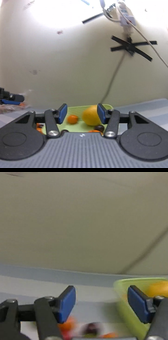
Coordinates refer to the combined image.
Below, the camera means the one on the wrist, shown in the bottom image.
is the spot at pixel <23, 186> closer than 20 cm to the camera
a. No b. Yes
a
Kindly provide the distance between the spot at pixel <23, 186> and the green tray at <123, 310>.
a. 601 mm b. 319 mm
b
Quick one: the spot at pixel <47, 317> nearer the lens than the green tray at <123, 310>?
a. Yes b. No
a
